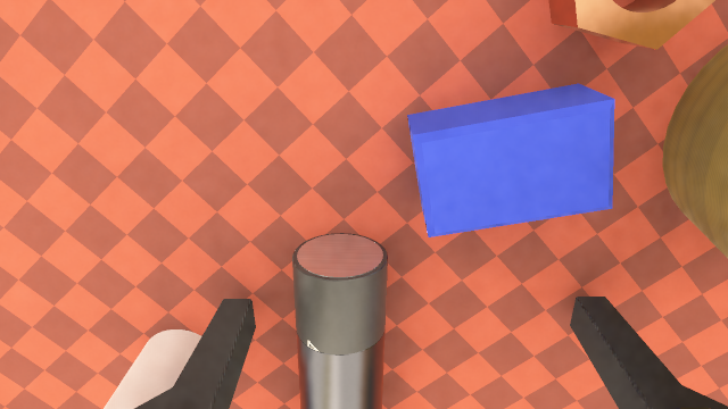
Prompt: How far should the hand move laterally to line up with the battery (centimetres)?
Response: 1.7 cm to the left

Prompt: In the gripper's own coordinates, how far up or down is the cap from its approach axis (centimetres)?
Response: 0.9 cm down

Prompt: Do we move right or left to line up with the point at (31, 50)?
Response: left

